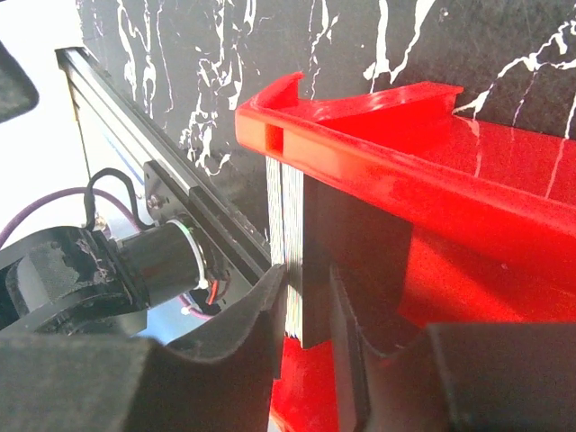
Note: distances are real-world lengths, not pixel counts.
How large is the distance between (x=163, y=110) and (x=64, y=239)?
0.412 ft

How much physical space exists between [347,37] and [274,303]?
0.382 ft

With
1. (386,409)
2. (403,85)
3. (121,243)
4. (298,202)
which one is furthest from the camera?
(121,243)

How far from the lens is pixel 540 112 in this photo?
4.49 inches

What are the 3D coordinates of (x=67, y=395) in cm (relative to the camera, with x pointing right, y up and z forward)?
(-1.7, -1.4, 3.1)

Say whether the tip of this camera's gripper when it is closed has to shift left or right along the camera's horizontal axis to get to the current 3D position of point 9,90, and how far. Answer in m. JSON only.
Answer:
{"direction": "left", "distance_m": 0.040}

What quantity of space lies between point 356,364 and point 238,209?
0.220 meters

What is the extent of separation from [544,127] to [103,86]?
0.423 meters

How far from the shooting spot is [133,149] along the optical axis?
1.365 ft

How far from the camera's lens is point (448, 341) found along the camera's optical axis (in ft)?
0.111

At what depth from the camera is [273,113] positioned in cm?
9.2

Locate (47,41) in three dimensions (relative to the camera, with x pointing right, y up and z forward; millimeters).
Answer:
(-280, 203, 471)

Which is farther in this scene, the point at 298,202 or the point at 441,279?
the point at 441,279

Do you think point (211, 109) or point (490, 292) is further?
point (211, 109)

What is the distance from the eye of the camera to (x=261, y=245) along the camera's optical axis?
279 mm

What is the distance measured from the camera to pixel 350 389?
8.1cm

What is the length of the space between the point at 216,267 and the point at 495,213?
0.295 meters

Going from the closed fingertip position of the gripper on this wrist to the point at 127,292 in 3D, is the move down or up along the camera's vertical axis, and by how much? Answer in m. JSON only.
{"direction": "down", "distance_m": 0.033}

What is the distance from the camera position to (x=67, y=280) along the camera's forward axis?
26.0cm

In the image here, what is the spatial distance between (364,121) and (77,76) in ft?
1.627

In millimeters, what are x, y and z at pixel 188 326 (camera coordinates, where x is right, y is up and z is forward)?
(-109, -122, 438)

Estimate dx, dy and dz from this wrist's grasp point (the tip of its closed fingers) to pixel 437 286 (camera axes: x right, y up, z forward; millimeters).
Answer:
(52, -7, 2)

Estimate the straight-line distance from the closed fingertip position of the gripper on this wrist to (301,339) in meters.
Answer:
0.029

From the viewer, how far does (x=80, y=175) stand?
60.8 centimetres

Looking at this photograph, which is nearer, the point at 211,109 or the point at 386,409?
the point at 386,409

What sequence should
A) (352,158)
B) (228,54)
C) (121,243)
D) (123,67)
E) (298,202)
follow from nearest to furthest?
(352,158)
(298,202)
(228,54)
(121,243)
(123,67)

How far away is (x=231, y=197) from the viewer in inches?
11.24
